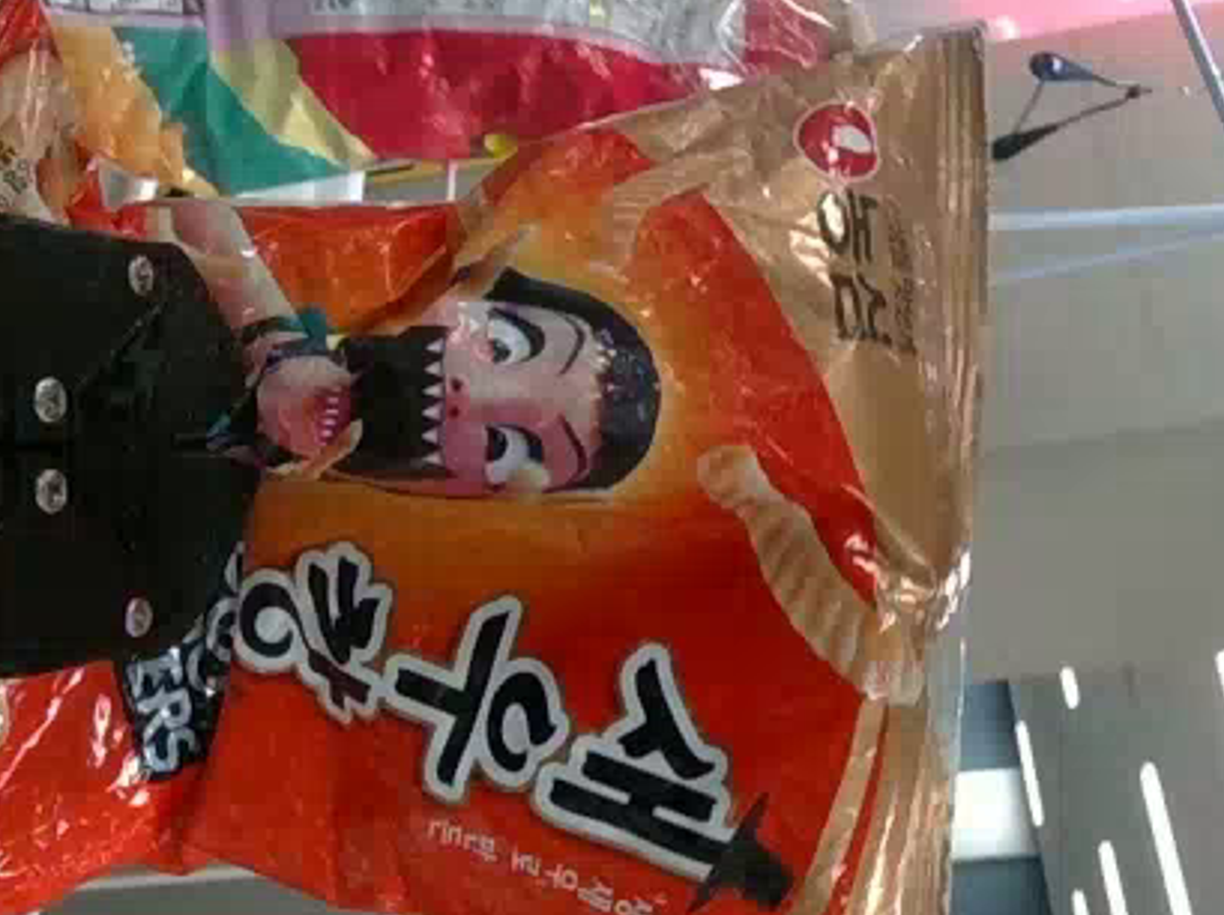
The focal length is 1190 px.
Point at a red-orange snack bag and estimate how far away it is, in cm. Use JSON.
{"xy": [582, 701], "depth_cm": 16.5}
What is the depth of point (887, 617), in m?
0.154
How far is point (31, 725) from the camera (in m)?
0.171
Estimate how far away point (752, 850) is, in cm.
15.8
